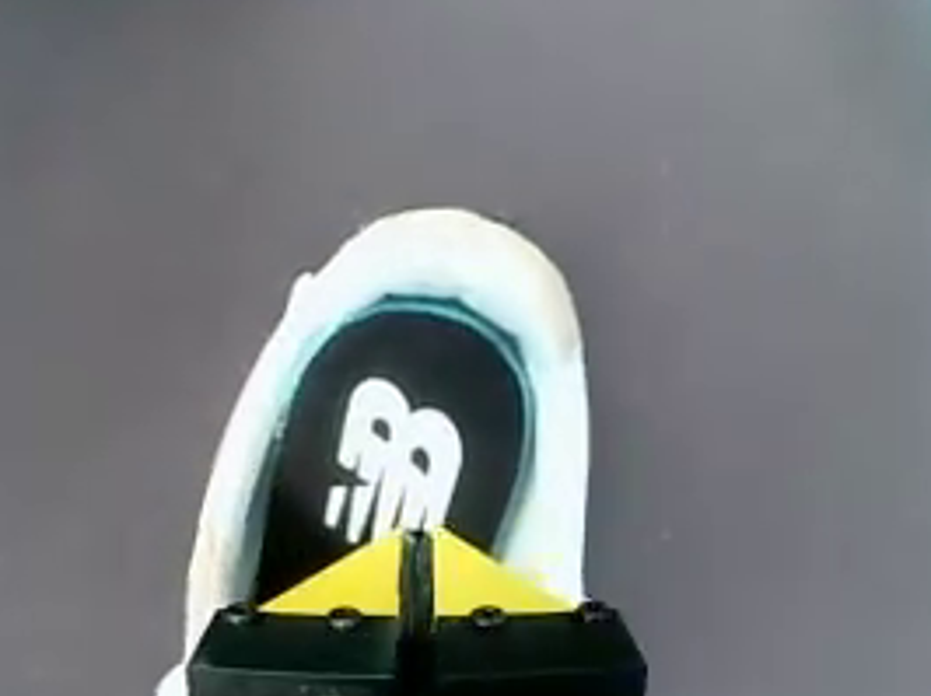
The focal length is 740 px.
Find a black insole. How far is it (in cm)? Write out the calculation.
Location: (425, 393)
Edge pixels: (275, 447), (519, 469)
Size in the image = sqrt((519 - 275)^2 + (469 - 447)^2) = 245 px
Real size ≈ 5.5 cm
Distance from the camera = focal length * real size / size in the image = 740 * 5.5 / 245 = 16.6 cm
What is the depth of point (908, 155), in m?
0.300
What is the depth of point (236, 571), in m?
0.151
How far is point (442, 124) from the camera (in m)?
0.281
